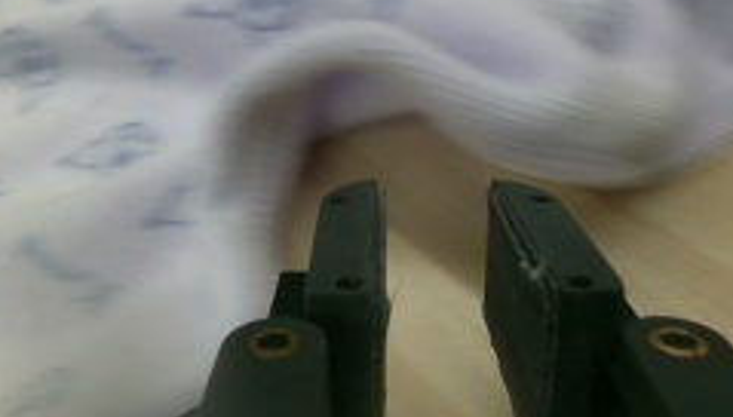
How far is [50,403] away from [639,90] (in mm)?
158

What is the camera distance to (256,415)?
6.2 cm

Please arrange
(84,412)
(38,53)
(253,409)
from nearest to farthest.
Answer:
(253,409)
(84,412)
(38,53)

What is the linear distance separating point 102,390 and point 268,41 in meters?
0.10

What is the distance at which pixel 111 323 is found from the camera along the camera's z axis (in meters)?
0.17

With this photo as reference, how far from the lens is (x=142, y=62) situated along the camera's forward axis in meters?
0.21

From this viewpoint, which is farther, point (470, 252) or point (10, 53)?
point (10, 53)

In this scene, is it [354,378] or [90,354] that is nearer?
[354,378]

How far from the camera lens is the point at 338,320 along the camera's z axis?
76mm

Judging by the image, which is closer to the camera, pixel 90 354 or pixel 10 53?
pixel 90 354

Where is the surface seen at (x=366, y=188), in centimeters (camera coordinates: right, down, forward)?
(0.0, -0.3, 10.7)

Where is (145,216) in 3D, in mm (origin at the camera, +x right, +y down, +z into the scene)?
(-59, 2, 178)

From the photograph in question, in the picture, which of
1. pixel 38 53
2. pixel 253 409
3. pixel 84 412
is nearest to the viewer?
pixel 253 409

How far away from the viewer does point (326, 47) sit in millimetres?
169

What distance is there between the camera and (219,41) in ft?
0.65

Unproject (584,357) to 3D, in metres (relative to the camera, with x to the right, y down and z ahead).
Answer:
(0.025, 0.017, 0.075)

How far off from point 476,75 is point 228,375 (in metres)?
0.11

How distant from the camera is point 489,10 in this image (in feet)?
0.57

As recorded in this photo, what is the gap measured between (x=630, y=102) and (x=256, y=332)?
0.11 m

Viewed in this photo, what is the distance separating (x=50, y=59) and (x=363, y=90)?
109 millimetres

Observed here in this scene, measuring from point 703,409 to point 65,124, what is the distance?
191 millimetres

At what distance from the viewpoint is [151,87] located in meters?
0.20

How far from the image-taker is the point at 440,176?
176 mm
